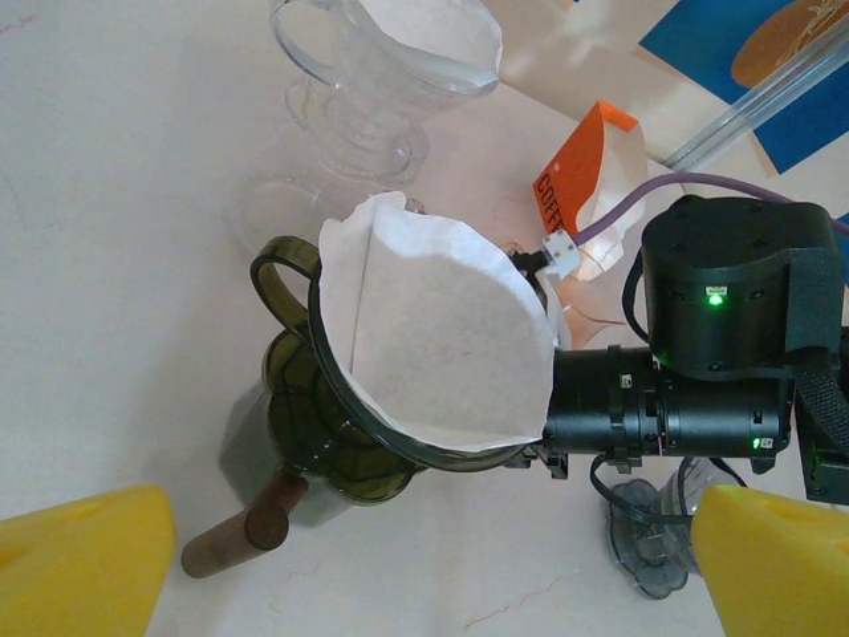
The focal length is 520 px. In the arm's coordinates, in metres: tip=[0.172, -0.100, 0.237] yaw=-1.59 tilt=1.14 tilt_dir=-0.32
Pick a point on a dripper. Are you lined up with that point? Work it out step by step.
Dripper: pixel (299, 425)
Where the gripper would land, going straight down: (183, 613)
Offset right in the image ≈ 0.015 m
Offset up in the image ≈ 0.067 m
Image right, in the arm's axes = (cos(yaw), sin(yaw)) = (cos(-1.59), sin(-1.59)) = (-0.019, -1.000)
Image up, in the arm's axes = (-sin(yaw), cos(yaw)) = (1.000, -0.019)
Move = offset right × image right + offset up × image up = 0.015 × (-0.019, -1.000) + 0.067 × (1.000, -0.019) = (0.067, -0.016) m
New position = tip + move = (0.172, -0.100) + (0.067, -0.016) = (0.239, -0.116) m
Length of the move = √(0.067² + (-0.016)²) = 0.069 m
Lined up (within 0.02 m)? 0.069 ≥ 0.02, so no
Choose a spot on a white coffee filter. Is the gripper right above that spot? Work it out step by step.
White coffee filter: pixel (438, 332)
Where the gripper would land, going straight down: (183, 613)
Offset right in the image ≈ 0.041 m
Offset up in the image ≈ 0.086 m
Image right, in the arm's axes = (cos(yaw), sin(yaw)) = (cos(-1.59), sin(-1.59)) = (-0.019, -1.000)
Image up, in the arm's axes = (-sin(yaw), cos(yaw)) = (1.000, -0.019)
Move = offset right × image right + offset up × image up = 0.041 × (-0.019, -1.000) + 0.086 × (1.000, -0.019) = (0.085, -0.043) m
New position = tip + move = (0.172, -0.100) + (0.085, -0.043) = (0.257, -0.143) m
Length of the move = √(0.085² + (-0.043)²) = 0.095 m
Lined up (within 0.02 m)? 0.095 ≥ 0.02, so no
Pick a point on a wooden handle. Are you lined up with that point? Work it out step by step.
Wooden handle: pixel (246, 524)
Where the gripper would land, going straight down: (183, 613)
Offset right in the image ≈ 0.003 m
Offset up in the image ≈ 0.026 m
Image right, in the arm's axes = (cos(yaw), sin(yaw)) = (cos(-1.59), sin(-1.59)) = (-0.019, -1.000)
Image up, in the arm's axes = (-sin(yaw), cos(yaw)) = (1.000, -0.019)
Move = offset right × image right + offset up × image up = 0.003 × (-0.019, -1.000) + 0.026 × (1.000, -0.019) = (0.026, -0.003) m
New position = tip + move = (0.172, -0.100) + (0.026, -0.003) = (0.198, -0.103) m
Length of the move = √(0.026² + (-0.003)²) = 0.026 m
Lined up (within 0.02 m)? 0.026 ≥ 0.02, so no
